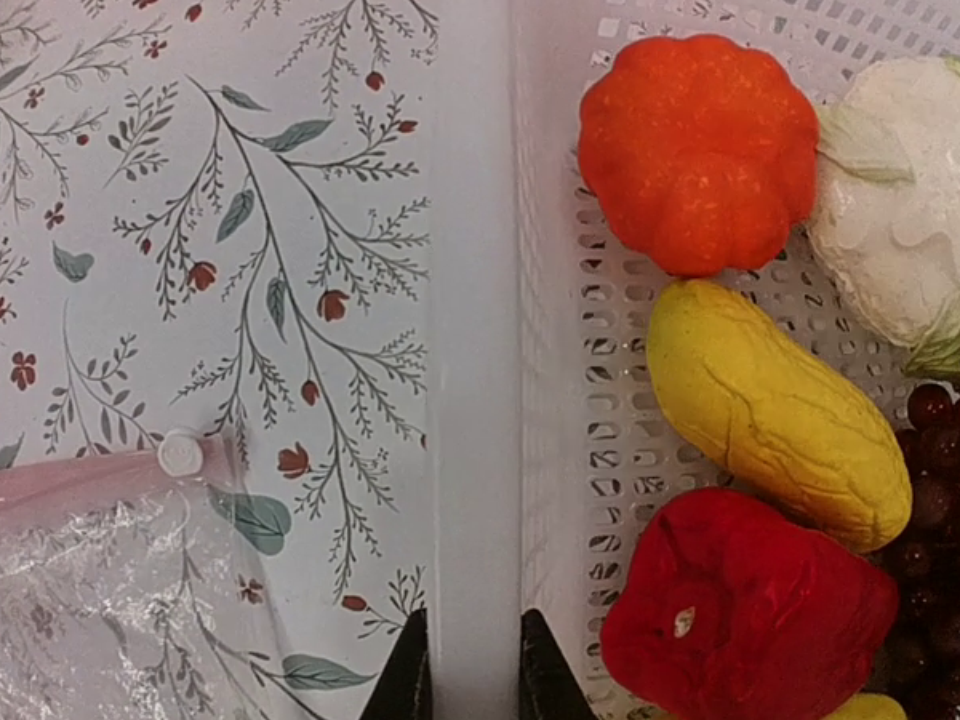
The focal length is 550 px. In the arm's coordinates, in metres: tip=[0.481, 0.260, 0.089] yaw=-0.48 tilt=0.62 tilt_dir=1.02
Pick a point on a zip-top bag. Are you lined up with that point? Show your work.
Zip-top bag: pixel (98, 612)
Where the gripper would land if lowered straight down: (460, 554)
Offset right in the picture ≈ -0.141 m
Offset up in the picture ≈ -0.032 m
Picture right, in the arm's axes = (cos(yaw), sin(yaw)) = (cos(-0.48), sin(-0.48)) = (0.887, -0.462)
Picture up, in the arm's axes = (-sin(yaw), cos(yaw)) = (0.462, 0.887)
Move = offset right × picture right + offset up × picture up = -0.141 × (0.887, -0.462) + (-0.032) × (0.462, 0.887) = (-0.140, 0.037) m
Goal = tip + move = (0.481, 0.260) + (-0.140, 0.037) = (0.341, 0.297) m
Distance to move = √((-0.140)² + 0.037²) = 0.145 m
Lined up (within 0.02 m)? 0.145 ≥ 0.02, so no
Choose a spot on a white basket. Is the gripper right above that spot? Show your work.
White basket: pixel (474, 212)
Where the gripper would land if lowered straight down: (460, 554)
Offset right in the picture ≈ 0.000 m
Offset up in the picture ≈ 0.070 m
Picture right, in the arm's axes = (cos(yaw), sin(yaw)) = (cos(-0.48), sin(-0.48)) = (0.887, -0.462)
Picture up, in the arm's axes = (-sin(yaw), cos(yaw)) = (0.462, 0.887)
Move = offset right × picture right + offset up × picture up = 0.000 × (0.887, -0.462) + 0.070 × (0.462, 0.887) = (0.032, 0.062) m
Goal = tip + move = (0.481, 0.260) + (0.032, 0.062) = (0.513, 0.322) m
Distance to move = √(0.032² + 0.062²) = 0.070 m
Lined up (within 0.02 m)? 0.070 ≥ 0.02, so no
